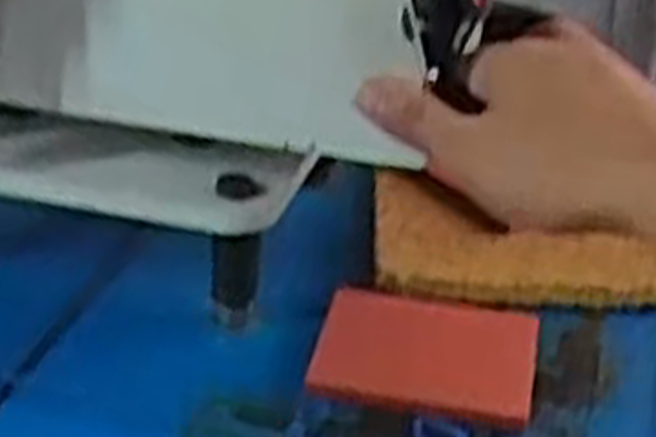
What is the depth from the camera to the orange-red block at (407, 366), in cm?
64.9
